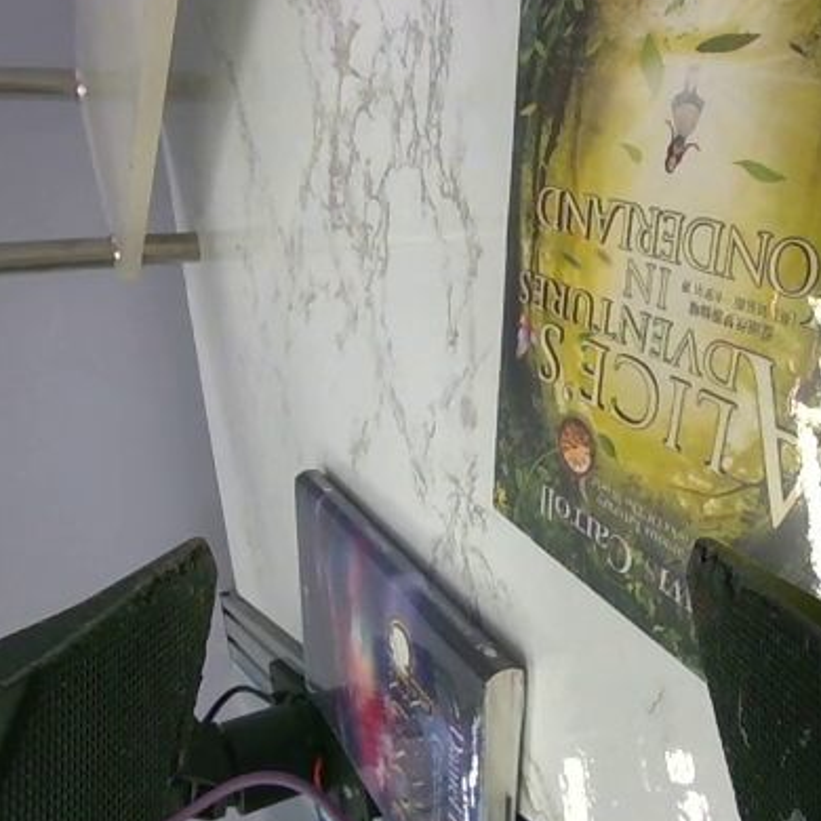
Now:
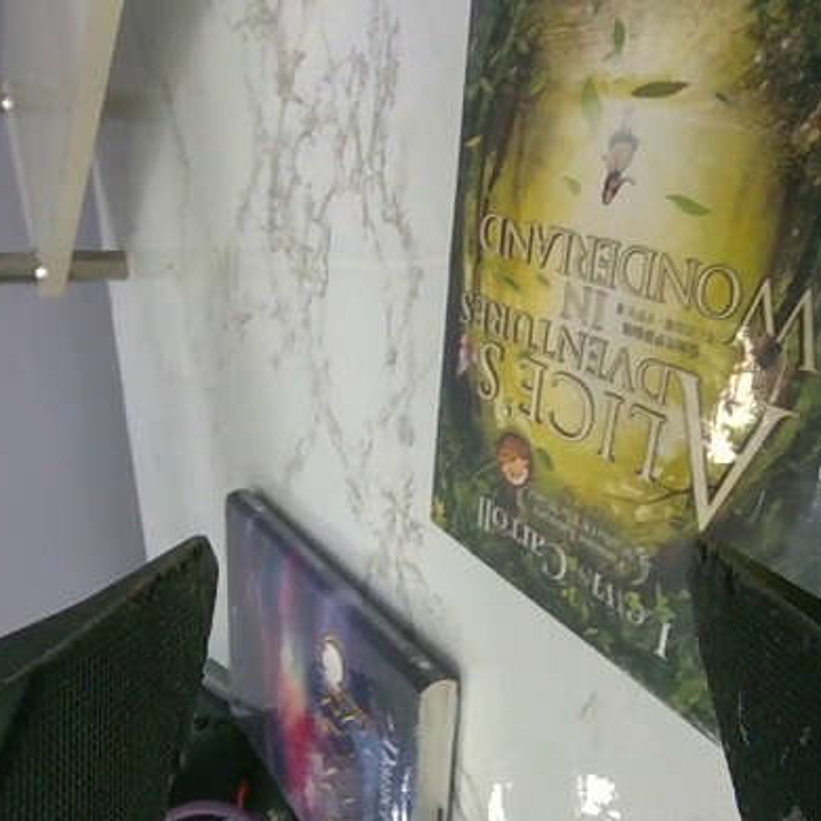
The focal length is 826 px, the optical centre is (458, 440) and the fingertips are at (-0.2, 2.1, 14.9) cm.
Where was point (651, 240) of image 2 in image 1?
[719, 211]
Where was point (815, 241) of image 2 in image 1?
out of view
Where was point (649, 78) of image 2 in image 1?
[715, 31]
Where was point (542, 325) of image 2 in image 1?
[602, 304]
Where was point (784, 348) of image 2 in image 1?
out of view
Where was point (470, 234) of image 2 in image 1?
[527, 209]
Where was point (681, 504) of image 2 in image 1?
[753, 498]
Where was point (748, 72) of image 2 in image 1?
out of view
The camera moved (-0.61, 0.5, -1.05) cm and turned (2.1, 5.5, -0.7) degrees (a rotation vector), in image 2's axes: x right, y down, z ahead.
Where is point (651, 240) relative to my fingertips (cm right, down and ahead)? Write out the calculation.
In image 1: (719, 211)
Lens distortion: small
With the camera's turn undone = (719, 211) rotated by (-2.1, -5.5, 0.7) degrees = (635, 251)
Disparity in x = 635 - 651 = -16 px
Pixels from centre = 635 - 458 = 177 px
Depth = (focal length * move right - pixels from centre * move ahead) / disparity = (826 * (-0.61) - 177 * (-1.05)) / (-16) = (-503.86 - (-185.85)) / (-16) = -318.01 / (-16) = 19.9 cm
Right of the camera = (x - centre x) * depth / focal length = (651 - 458) * 19.9 / 826 = 4.6 cm
Down from the camera = (y - centre y) * depth / focal length = (240 - 440) * 19.9 / 826 = -4.8 cm
From the fingertips = (right, down, depth) - fingertips = (4.6, -4.8, 19.9) - (-0.2, 2.1, 14.9) = (4.8, -6.9, 5.0) cm
Between the fingers? no
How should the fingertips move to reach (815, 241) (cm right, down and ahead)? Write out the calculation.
In image 1: out of view, so can't triangulate
Depth by eye ≈ 15.8 cm
Right of the camera = (x - centre x) * depth / focal length = (815 - 458) * 15.8 / 826 = 6.8 cm
Down from the camera = (y - centre y) * depth / focal length = (241 - 440) * 15.8 / 826 = -3.8 cm
From the fingertips = (right, down, depth) - fingertips = (6.8, -3.8, 15.8) - (-0.2, 2.1, 14.9) = (7.0, -5.9, 0.9) cm
Between the fingers? no
